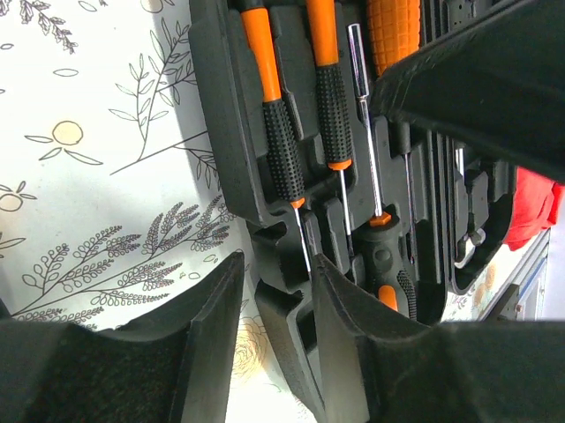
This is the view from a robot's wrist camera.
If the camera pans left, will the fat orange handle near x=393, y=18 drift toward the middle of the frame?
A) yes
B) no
B
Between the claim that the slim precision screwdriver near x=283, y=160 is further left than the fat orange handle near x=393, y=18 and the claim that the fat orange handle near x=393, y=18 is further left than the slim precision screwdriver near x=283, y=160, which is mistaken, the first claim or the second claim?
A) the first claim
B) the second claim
B
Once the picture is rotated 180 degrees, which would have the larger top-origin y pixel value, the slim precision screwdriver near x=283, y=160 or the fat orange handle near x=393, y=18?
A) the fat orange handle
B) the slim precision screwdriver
A
